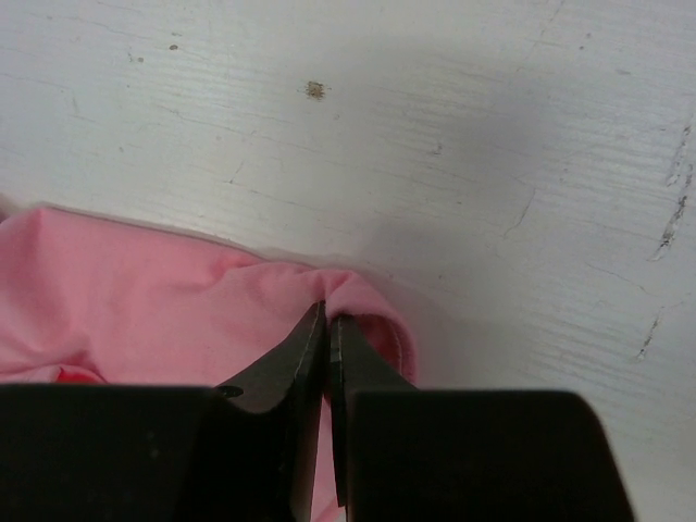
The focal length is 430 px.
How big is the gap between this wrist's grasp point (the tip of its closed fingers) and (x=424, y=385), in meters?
0.042

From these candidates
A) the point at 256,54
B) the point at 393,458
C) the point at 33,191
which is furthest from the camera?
the point at 33,191

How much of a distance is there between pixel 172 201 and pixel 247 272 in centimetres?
4.2

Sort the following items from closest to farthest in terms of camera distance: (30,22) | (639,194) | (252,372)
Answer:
(252,372), (639,194), (30,22)

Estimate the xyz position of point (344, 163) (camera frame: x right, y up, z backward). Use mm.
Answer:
(-1, 34, -140)

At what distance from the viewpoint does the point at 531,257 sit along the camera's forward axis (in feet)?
0.426

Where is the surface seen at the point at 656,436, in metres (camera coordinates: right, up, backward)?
(0.096, -0.053, -0.132)

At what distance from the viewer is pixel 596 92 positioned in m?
0.114

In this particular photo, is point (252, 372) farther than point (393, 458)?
Yes

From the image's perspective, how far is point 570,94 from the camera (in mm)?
116

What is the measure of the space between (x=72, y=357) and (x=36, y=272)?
0.041 meters

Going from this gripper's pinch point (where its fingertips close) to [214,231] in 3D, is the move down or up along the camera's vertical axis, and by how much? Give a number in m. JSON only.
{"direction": "up", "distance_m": 0.030}

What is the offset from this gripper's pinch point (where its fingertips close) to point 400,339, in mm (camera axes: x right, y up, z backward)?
(24, -8, 4)

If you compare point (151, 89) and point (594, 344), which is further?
point (151, 89)

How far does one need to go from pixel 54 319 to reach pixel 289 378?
16.3 cm

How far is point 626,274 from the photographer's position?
123mm

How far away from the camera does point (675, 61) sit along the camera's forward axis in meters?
0.107

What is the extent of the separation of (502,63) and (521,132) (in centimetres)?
2.0

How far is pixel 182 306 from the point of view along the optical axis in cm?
16.8

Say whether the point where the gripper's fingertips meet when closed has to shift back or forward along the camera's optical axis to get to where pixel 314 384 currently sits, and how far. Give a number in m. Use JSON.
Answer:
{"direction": "back", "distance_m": 0.067}

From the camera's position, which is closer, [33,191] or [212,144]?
[212,144]

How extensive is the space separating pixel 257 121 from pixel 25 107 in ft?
0.355

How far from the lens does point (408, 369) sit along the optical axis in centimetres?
14.8

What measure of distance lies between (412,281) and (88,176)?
0.456 ft

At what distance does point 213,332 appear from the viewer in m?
0.166

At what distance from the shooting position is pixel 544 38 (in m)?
0.115

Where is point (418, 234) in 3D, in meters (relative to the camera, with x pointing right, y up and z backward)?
(0.023, 0.011, -0.139)
